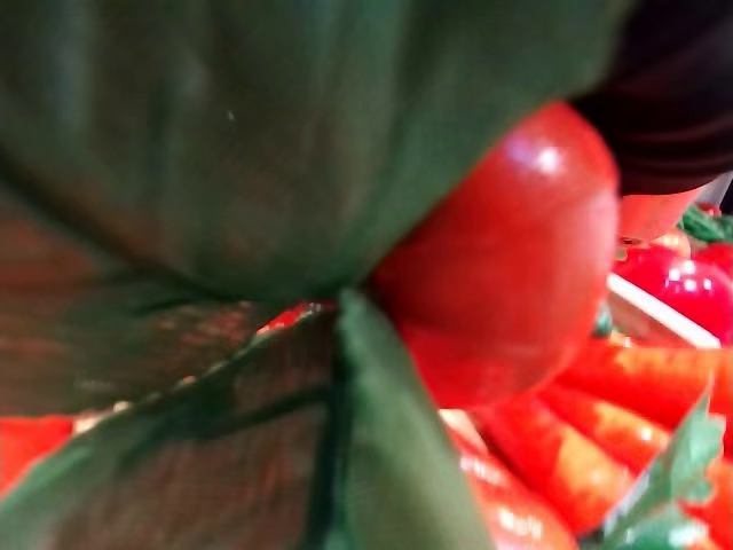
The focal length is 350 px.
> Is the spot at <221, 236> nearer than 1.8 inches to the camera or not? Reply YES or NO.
NO
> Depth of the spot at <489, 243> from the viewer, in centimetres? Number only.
6.8
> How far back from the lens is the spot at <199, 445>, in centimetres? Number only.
7.0
